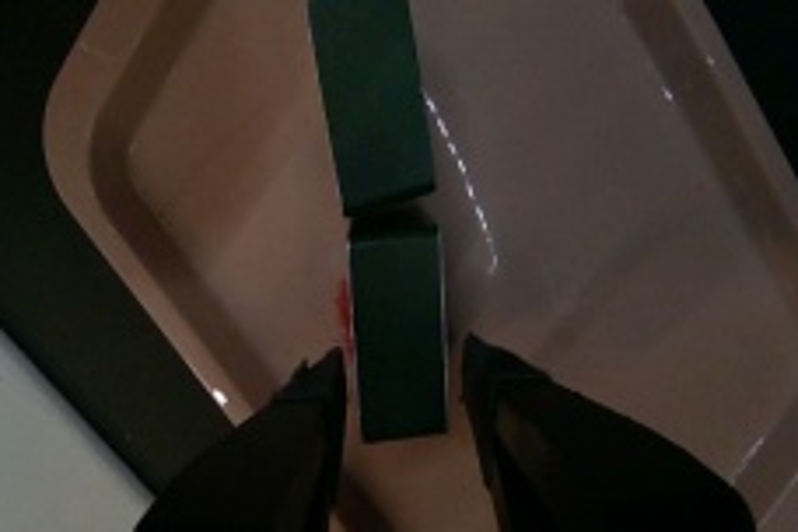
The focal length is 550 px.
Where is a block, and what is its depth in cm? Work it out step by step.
Position in the image: (362, 40)
Edge pixels: (322, 97), (418, 81)
Size in the image = sqrt((418 - 322)^2 + (97 - 81)^2) = 97 px
Real size ≈ 2.0 cm
Distance from the camera = focal length * real size / size in the image = 550 * 2.0 / 97 = 11.3 cm
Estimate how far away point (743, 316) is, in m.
0.165
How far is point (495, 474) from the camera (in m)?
0.122
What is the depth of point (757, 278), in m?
0.164
